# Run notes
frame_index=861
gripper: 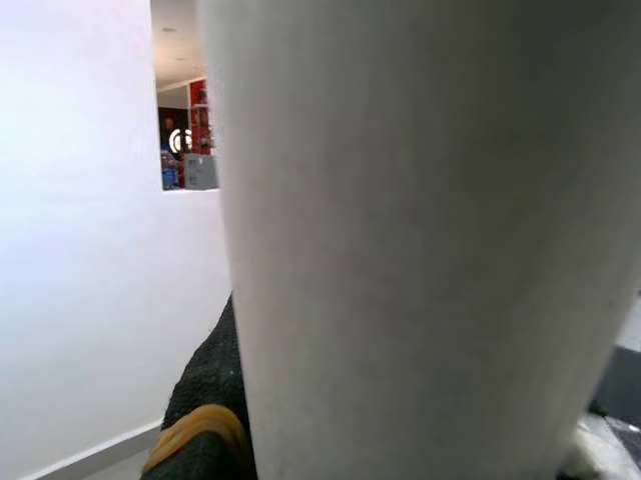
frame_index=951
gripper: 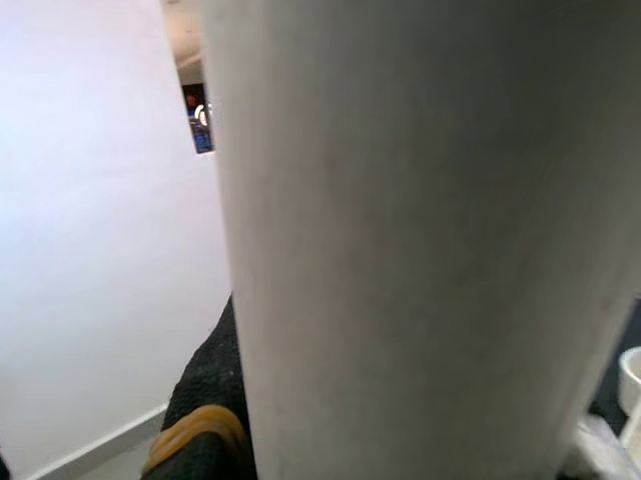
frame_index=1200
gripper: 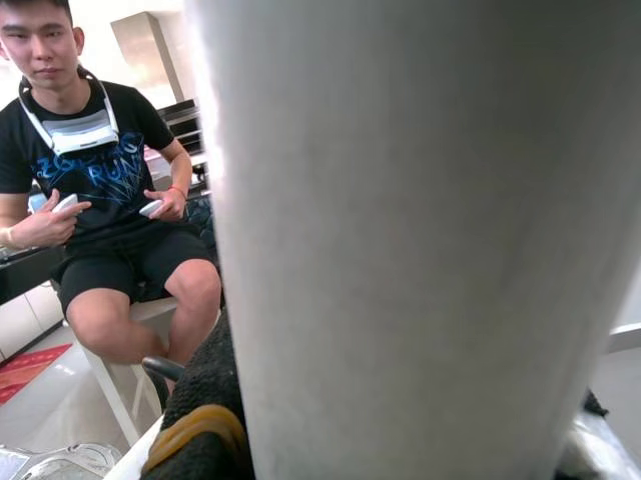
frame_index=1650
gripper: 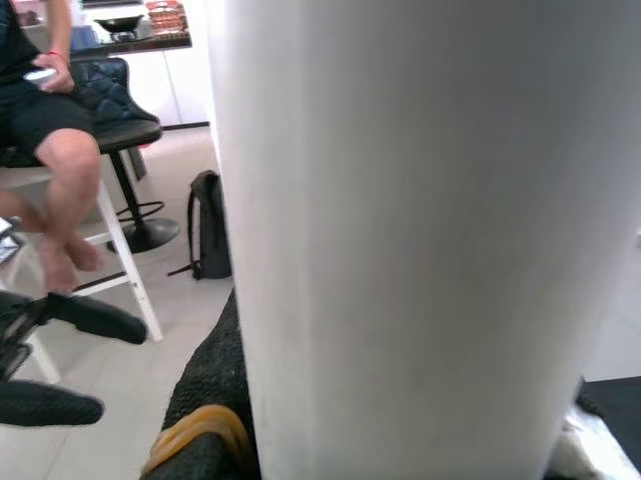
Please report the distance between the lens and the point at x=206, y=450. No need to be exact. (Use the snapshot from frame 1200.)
Roughly 6 centimeters

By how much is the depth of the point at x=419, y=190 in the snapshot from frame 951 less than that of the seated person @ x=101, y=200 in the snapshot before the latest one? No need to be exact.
106 centimeters

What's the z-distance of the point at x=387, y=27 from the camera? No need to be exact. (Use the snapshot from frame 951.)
Roughly 4 centimeters

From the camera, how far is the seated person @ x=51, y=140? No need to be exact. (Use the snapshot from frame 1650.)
Roughly 102 centimeters

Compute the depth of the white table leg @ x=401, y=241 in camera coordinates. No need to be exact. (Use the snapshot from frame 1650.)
Roughly 4 centimeters

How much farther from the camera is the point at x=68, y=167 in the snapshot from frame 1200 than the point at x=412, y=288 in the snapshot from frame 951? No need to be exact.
102 centimeters

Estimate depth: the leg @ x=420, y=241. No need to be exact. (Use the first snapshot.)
Roughly 5 centimeters

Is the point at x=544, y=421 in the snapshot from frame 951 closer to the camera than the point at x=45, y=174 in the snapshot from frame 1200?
Yes

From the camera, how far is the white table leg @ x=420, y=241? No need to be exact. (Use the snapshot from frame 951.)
Roughly 5 centimeters

